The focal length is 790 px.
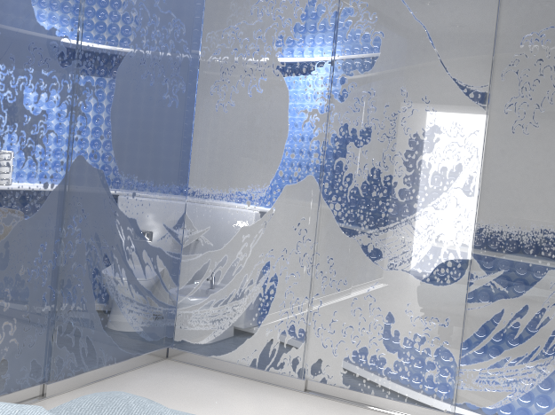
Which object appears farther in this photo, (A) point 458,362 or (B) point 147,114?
(B) point 147,114

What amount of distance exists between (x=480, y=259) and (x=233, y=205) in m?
1.45

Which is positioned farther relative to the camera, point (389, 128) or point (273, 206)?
point (273, 206)

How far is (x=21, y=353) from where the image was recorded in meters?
3.77

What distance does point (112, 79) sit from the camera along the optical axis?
408 cm

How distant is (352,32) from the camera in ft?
14.1

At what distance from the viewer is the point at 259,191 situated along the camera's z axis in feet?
14.9

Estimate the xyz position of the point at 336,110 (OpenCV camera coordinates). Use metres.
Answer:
(0.33, -0.54, 4.35)

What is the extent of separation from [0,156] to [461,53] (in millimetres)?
2314

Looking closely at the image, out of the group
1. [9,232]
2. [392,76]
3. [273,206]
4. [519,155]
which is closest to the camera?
[9,232]

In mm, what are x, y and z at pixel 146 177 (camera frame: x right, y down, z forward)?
(-740, -169, 4452)

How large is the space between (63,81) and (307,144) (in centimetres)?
138

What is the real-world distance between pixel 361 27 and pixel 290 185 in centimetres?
96

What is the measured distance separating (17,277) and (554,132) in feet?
8.77

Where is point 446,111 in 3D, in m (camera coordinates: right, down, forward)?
(0.87, -0.50, 4.08)

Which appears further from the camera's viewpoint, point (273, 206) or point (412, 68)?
point (273, 206)

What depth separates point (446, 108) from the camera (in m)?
4.08

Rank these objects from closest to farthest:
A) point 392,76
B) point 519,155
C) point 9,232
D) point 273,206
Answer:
point 9,232, point 519,155, point 392,76, point 273,206

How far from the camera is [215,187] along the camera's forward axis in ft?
15.4

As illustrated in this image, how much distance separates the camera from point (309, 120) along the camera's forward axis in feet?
14.4

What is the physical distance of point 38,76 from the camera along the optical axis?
364 cm

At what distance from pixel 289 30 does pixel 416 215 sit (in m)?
1.27

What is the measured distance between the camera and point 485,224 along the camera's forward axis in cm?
402
